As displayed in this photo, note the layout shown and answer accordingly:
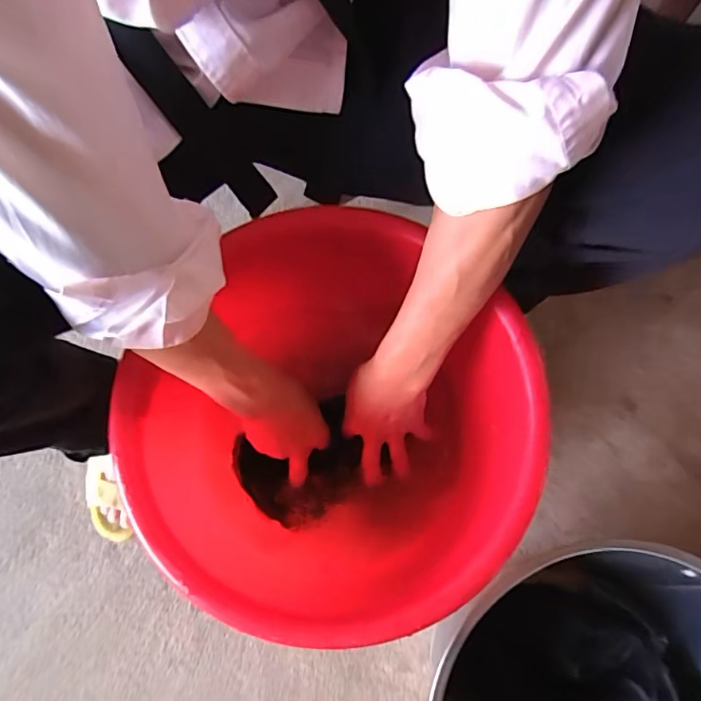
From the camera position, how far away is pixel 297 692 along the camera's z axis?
0.610 m

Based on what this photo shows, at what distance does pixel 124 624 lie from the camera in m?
0.637

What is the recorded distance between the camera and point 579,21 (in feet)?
0.881

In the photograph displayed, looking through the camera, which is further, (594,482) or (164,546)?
(594,482)

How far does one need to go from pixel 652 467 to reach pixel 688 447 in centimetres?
6.0

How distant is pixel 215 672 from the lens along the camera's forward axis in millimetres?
618

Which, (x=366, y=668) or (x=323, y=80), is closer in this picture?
(x=323, y=80)

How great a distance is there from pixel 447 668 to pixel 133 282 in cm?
39.1

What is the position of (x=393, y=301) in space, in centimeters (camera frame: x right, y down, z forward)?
(4.3, -4.3, 51.6)

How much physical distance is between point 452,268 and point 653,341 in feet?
1.879

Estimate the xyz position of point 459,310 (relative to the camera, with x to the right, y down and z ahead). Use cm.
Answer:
(8.3, -2.6, 38.8)

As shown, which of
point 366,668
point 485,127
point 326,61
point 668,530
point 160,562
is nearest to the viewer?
point 485,127

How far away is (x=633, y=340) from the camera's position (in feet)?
2.557

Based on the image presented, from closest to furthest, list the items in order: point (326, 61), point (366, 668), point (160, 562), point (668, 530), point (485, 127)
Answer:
1. point (485, 127)
2. point (160, 562)
3. point (326, 61)
4. point (366, 668)
5. point (668, 530)

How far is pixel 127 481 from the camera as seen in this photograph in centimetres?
37.3

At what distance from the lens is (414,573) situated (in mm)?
403

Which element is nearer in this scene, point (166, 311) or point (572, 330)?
point (166, 311)

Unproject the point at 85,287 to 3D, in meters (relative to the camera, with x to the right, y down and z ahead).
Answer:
(-0.148, -0.032, 0.275)

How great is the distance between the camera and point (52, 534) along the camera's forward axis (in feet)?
2.208

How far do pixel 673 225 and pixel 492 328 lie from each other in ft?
0.480

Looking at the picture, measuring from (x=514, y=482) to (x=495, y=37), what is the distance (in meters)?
0.290

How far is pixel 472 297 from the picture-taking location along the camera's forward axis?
1.257 ft

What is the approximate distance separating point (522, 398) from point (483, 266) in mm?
122
